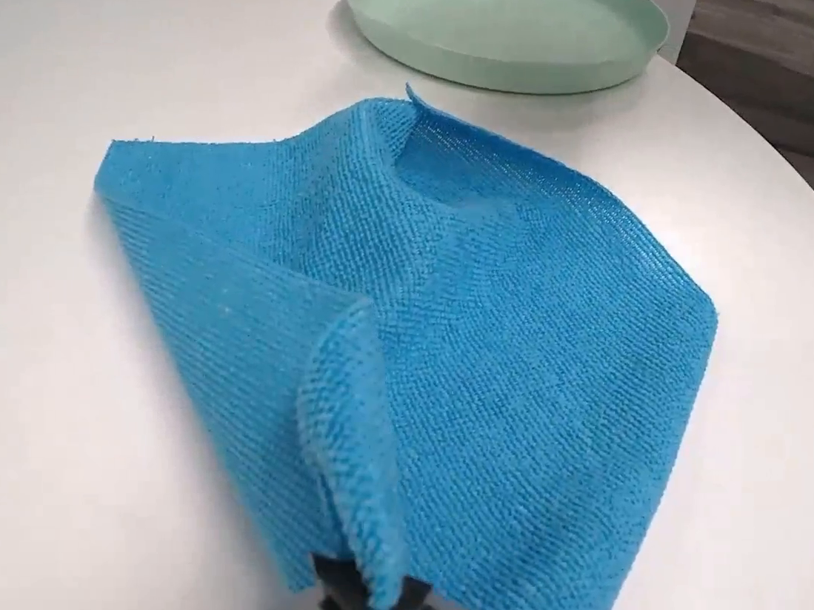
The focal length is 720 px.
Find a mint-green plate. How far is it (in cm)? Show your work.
Location: (508, 18)
Endpoints: (348, 4), (666, 36)
Span in pixels = √((666 − 348)² + (36 − 4)²) = 320 px
Physical span ≈ 17.9 cm
Distance from the camera = focal length × physical span / span in pixels = 720 × 17.9 / 320 = 40.3 cm
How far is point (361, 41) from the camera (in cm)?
38.6
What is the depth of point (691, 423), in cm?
21.6
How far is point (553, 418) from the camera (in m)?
0.204
